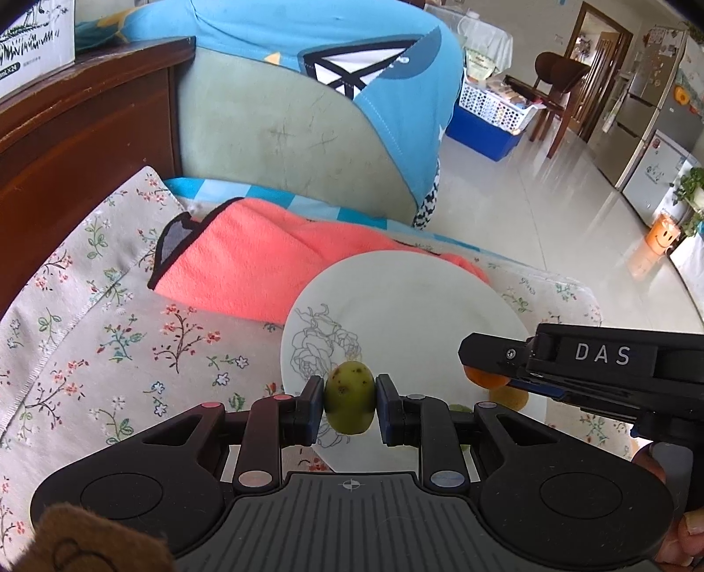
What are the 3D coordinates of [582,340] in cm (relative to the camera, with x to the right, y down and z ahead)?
(7.9, 1.3, 9.3)

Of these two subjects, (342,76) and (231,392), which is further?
(342,76)

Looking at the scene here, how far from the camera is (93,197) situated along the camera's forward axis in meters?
0.232

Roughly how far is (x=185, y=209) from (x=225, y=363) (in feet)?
0.665

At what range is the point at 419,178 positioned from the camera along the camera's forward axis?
33.0cm

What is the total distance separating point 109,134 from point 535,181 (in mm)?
1822

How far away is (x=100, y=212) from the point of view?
0.233 meters

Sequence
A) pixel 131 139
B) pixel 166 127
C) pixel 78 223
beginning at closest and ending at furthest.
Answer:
pixel 78 223, pixel 131 139, pixel 166 127

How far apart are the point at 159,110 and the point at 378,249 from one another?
0.294m

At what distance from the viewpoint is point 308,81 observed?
269 millimetres

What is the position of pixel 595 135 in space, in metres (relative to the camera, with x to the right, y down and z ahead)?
(2.648, -1.840, 2.485)

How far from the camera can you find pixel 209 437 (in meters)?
0.075

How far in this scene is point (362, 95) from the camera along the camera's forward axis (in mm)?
269

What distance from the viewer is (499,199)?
1192 millimetres

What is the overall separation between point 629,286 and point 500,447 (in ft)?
5.217

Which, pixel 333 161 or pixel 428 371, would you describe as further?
pixel 333 161

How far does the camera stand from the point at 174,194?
320mm

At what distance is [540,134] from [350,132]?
2492mm

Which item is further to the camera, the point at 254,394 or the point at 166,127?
the point at 166,127

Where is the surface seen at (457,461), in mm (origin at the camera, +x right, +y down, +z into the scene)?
(24, 36, 67)

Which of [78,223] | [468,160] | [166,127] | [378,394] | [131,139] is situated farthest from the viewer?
[468,160]

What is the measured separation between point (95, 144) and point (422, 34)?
0.314m

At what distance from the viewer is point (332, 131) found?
0.307 m
